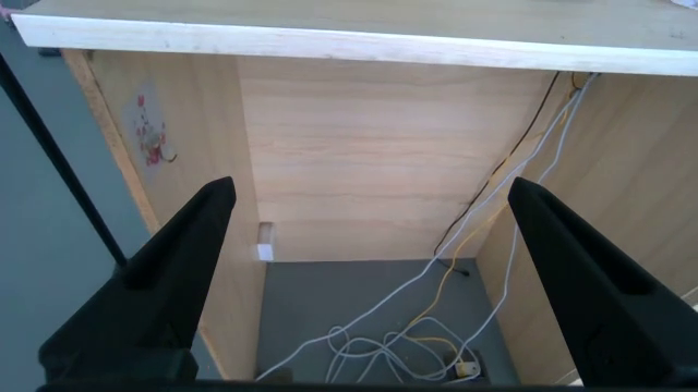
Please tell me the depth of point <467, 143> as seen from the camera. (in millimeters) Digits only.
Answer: 912
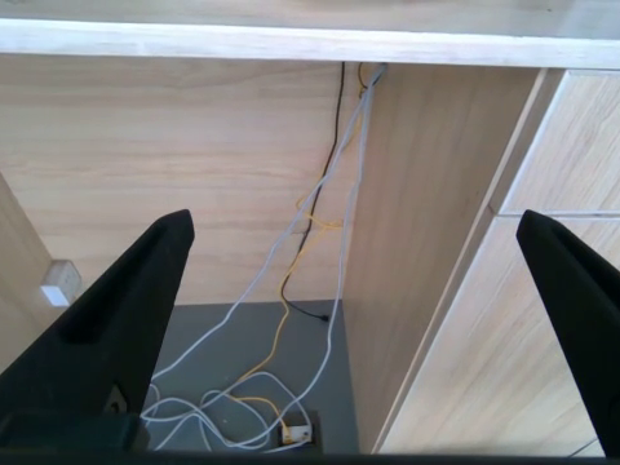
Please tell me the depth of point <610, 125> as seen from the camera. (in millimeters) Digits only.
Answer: 322
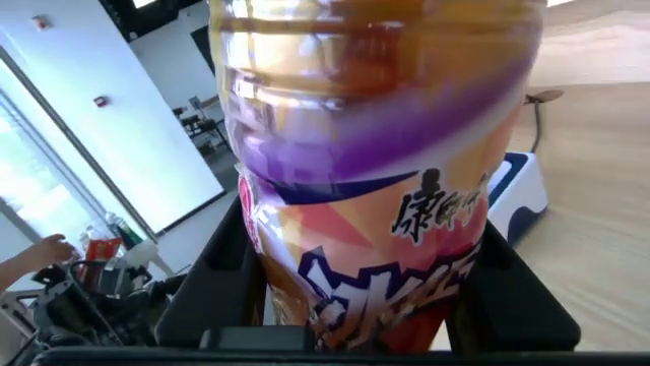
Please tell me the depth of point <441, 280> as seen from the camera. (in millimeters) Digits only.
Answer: 76
